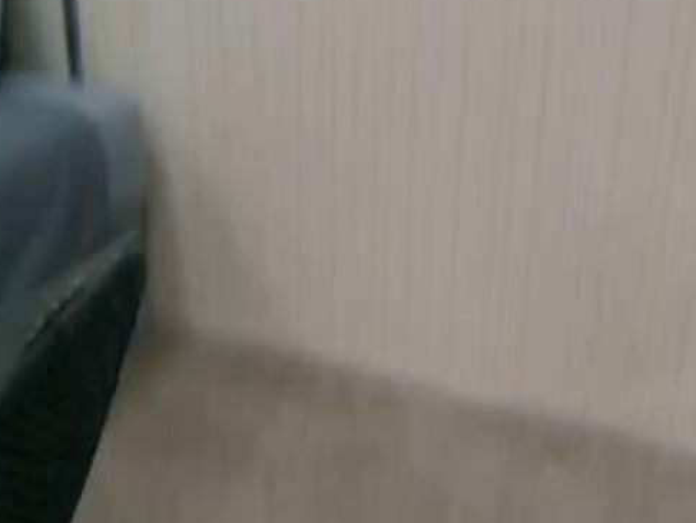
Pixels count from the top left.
Input: From this vantage point, how far off is the spot at column 199, row 327 (millimetres)? A rough figure will do.
Output: 1099 mm
Input: Of the two, the spot at column 595, row 58 and the spot at column 232, row 175, which is closest to the camera?
Output: the spot at column 595, row 58
Input: Can you tell if the spot at column 9, row 218 is closer to the camera than the spot at column 590, row 404? Write 1 for yes and 0 for no.
Output: 1
Input: What's the z-distance of the spot at column 489, row 469 from the camera (millimetres)? A rough figure will do.
Output: 846 mm
